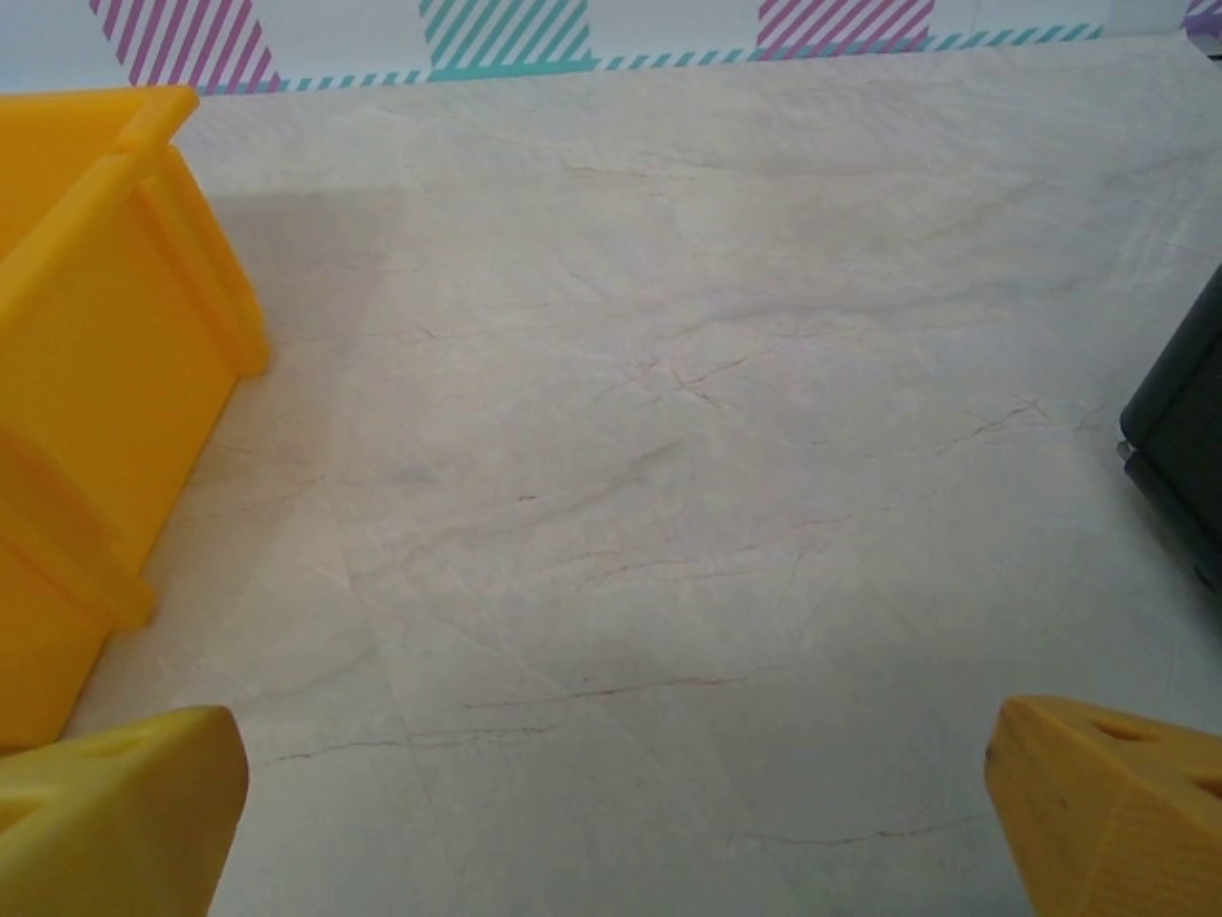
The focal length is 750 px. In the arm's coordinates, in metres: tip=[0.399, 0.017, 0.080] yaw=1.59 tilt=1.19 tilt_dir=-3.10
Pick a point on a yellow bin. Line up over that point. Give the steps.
Yellow bin: at (128, 310)
Going straight down, the gripper lands at: (634, 877)
Error right in the image ≈ -0.118 m
Error up in the image ≈ 0.113 m
Image right, in the arm's axes = (cos(yaw), sin(yaw)) = (cos(1.59), sin(1.59)) = (-0.019, 1.000)
Image up, in the arm's axes = (-sin(yaw), cos(yaw)) = (-1.000, -0.019)
Move = error right × image right + error up × image up = -0.118 × (-0.019, 1.000) + 0.113 × (-1.000, -0.019) = (-0.111, -0.120) m
New position = tip + move = (0.399, 0.017) + (-0.111, -0.120) = (0.288, -0.103) m
Distance to move = √((-0.111)² + (-0.120)²) = 0.163 m
Lined up before moving (within 0.02 m)? 0.163 ≥ 0.02, so no
